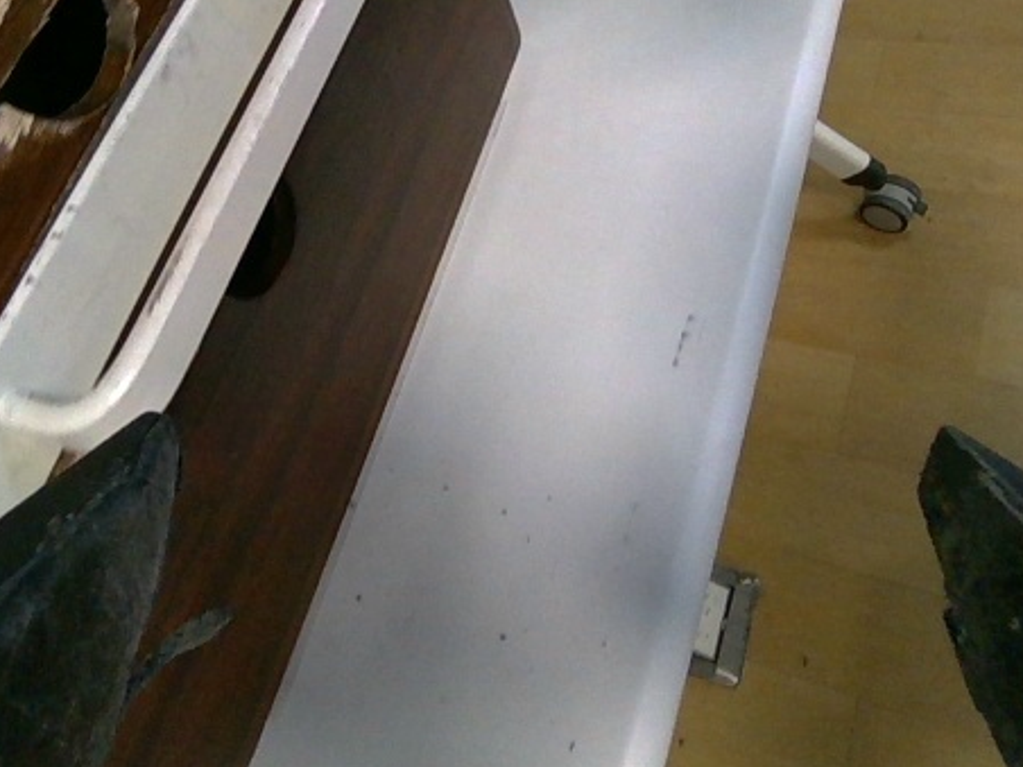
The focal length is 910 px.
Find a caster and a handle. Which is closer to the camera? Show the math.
Caster: pixel (890, 207), depth ≈ 104.3 cm
Handle: pixel (44, 392), depth ≈ 18.4 cm
Comparison: 18.4 < 104.3
Closer to the camera: handle
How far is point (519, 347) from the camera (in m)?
0.337
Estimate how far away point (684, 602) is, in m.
0.279
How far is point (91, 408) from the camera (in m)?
0.172
